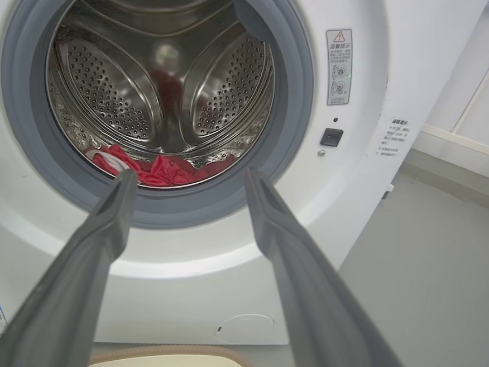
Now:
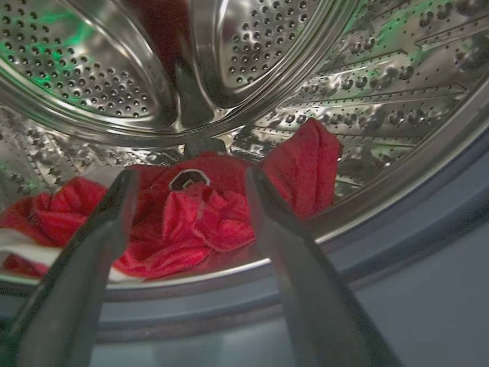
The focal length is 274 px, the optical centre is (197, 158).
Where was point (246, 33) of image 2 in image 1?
[210, 107]
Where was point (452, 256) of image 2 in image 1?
[237, 173]
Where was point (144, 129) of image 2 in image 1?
[141, 146]
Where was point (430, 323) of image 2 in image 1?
[227, 189]
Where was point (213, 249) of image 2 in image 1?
[169, 182]
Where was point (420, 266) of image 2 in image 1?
[230, 177]
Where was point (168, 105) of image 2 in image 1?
[159, 135]
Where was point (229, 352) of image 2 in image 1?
[166, 203]
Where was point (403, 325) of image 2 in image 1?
[221, 191]
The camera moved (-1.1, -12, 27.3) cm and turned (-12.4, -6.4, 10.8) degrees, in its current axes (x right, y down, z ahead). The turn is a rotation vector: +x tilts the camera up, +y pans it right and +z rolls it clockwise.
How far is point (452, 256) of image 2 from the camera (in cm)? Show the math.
In image 1: (237, 173)
Lens distortion: too large to triangulate
Estimated depth ~ 11.1 cm
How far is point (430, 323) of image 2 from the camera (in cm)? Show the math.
In image 1: (227, 189)
Lens distortion: too large to triangulate
Estimated depth ~ 10.7 cm
